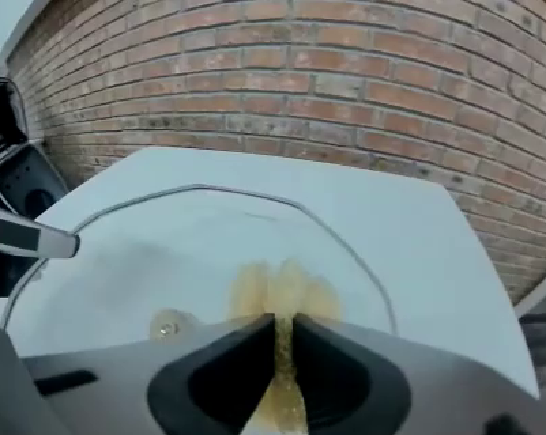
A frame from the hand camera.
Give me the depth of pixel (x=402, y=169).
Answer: About 0.501 metres
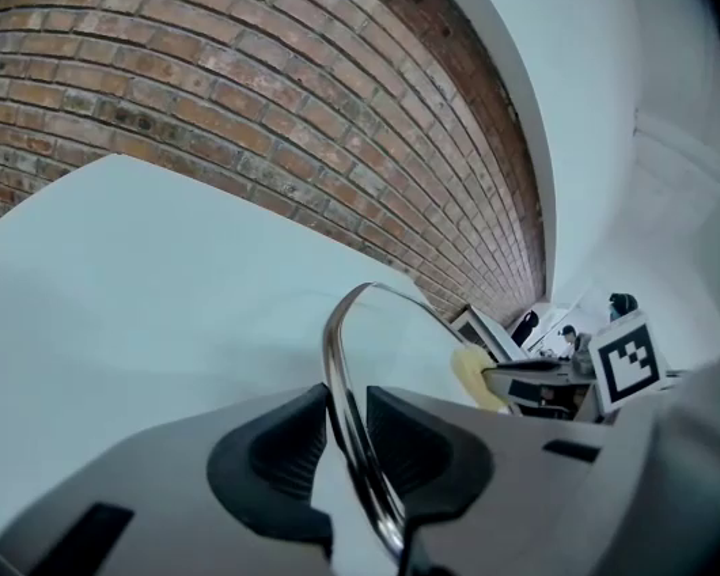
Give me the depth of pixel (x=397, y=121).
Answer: About 0.445 metres
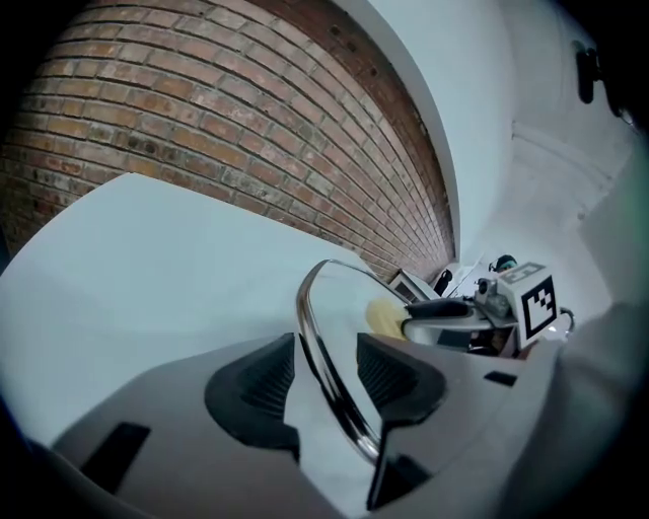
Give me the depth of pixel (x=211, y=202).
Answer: About 0.308 metres
